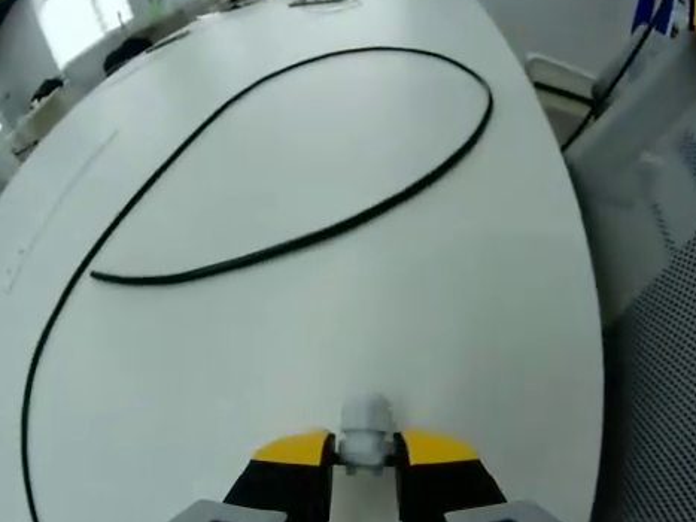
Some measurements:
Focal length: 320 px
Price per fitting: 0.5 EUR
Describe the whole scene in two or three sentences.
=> A long black cable lies in a loop on a white table with a curved edge. At the bottom, yellow and black gripper fingers hold a small grey-white fitting. A grey perforated surface is visible to the right of the table, and a bright area shows at the top left.
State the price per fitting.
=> 0.5 EUR
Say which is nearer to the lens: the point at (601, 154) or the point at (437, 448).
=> the point at (437, 448)
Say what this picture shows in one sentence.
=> A gripper with yellow and black fingers holds a small grey-white fitting above a white table with a black cable lying on it.
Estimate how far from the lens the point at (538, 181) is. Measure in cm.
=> approximately 20.0 centimeters
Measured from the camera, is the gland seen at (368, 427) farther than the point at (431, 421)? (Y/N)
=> N
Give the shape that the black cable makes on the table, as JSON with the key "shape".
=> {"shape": "loop"}
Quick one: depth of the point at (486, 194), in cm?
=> approximately 19.4 centimeters
